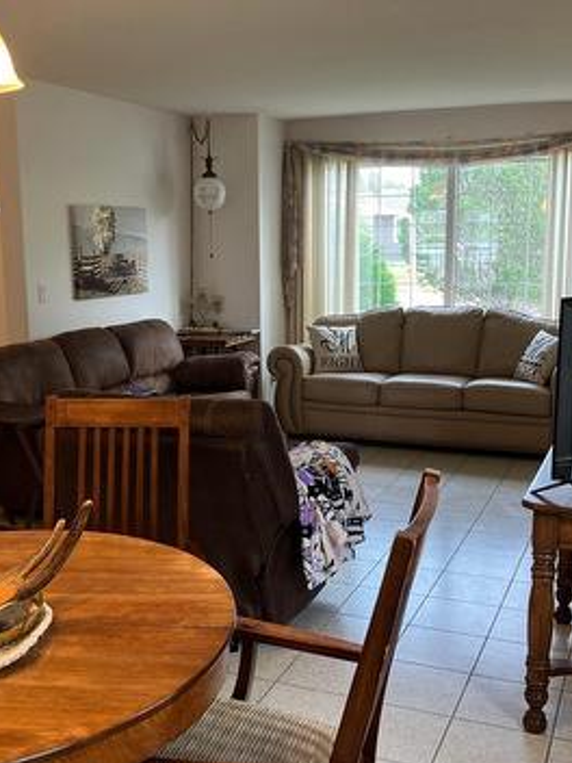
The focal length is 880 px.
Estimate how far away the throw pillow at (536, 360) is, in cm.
580.1
